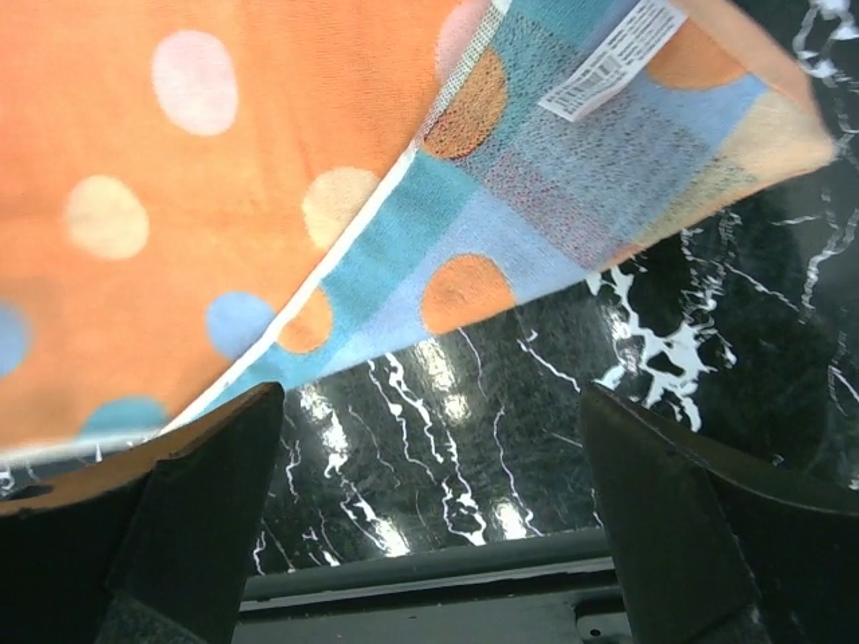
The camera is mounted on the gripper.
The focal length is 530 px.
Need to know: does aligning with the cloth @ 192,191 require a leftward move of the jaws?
Yes
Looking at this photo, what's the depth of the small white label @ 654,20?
About 6.7 in
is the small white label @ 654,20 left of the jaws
No
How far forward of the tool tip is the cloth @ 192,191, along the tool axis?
About 5.4 in
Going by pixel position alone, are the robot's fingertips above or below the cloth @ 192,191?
Below
